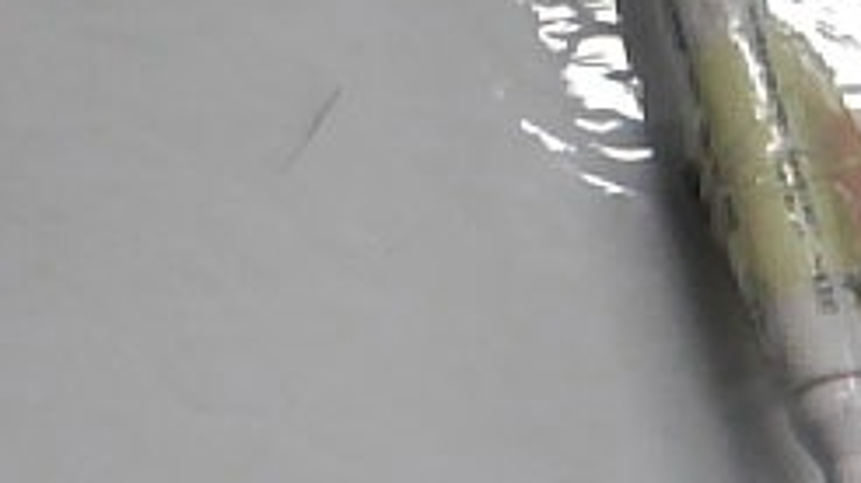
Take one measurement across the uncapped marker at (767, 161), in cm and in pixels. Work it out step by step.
True span: about 2.6 cm
Edges: (698, 195), (856, 118)
Span in pixels = sqrt((856 - 698)^2 + (195 - 118)^2) = 176 px
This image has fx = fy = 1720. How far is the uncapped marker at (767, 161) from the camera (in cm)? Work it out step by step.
Distance = focal length * true span / span in pixels = 1720 * 2.6 / 176 = 25.4 cm
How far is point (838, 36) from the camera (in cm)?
28.6
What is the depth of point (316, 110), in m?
0.28
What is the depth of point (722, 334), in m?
0.27
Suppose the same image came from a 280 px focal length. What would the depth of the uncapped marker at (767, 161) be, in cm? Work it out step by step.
Distance = focal length * true span / span in pixels = 280 * 2.6 / 176 = 4.1 cm
